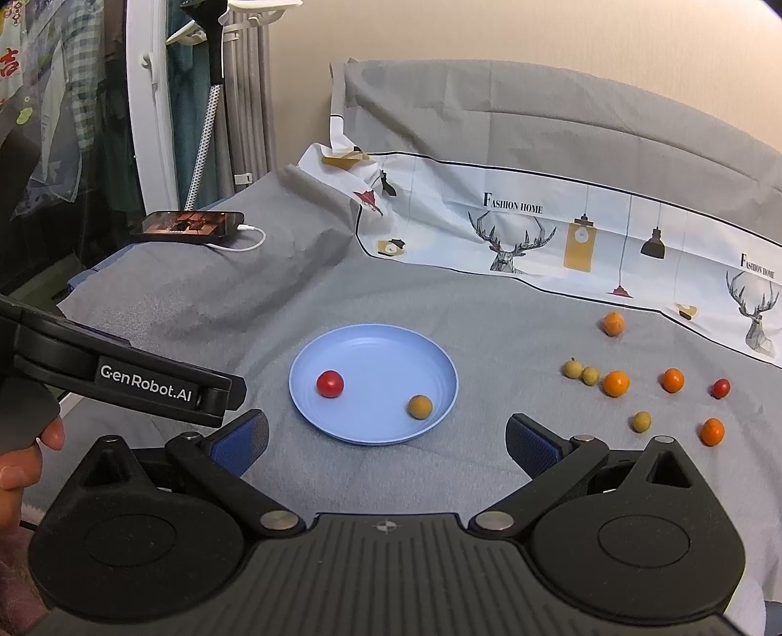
To set a cup down as far from the yellow fruit near x=571, y=370 as possible, which side of the image should it go on, left or right?
Answer:
Left.
Held up as a printed transparency and seen from its printed side, which side of the yellow fruit near x=571, y=370 would the red tomato near x=330, y=385 be on, right or left?
Answer:
Left.
